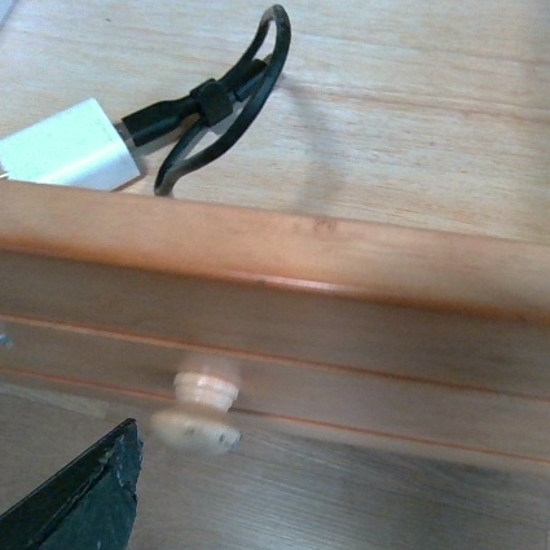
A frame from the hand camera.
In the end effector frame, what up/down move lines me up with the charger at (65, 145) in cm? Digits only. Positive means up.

2.6

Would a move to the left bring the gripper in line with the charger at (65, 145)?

Yes.

